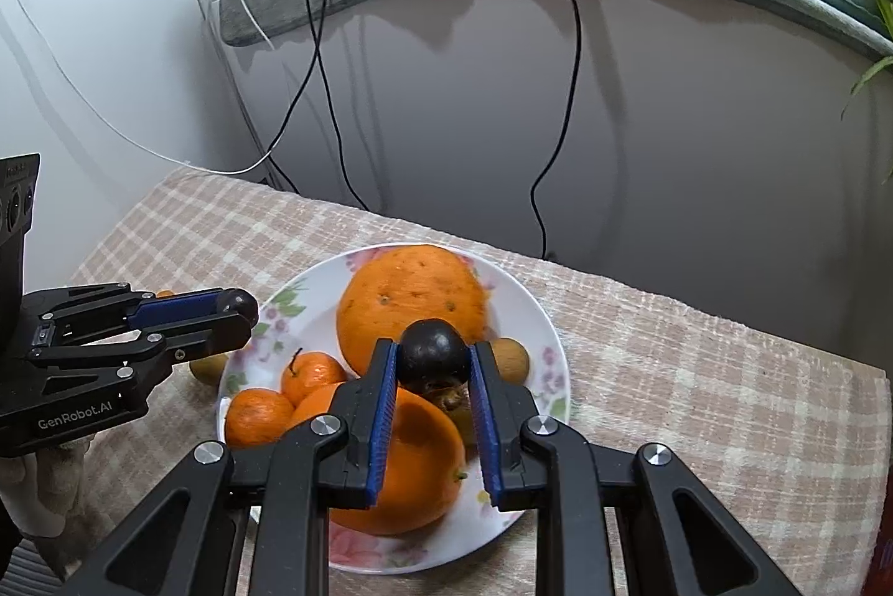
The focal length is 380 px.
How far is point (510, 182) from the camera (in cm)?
39.8
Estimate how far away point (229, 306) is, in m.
0.168
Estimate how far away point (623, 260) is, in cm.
39.0
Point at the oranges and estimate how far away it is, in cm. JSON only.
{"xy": [414, 304], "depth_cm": 16.0}
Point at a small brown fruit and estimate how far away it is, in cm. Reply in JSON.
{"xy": [208, 368], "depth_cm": 20.4}
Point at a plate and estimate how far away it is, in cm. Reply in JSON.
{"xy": [541, 326], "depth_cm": 17.8}
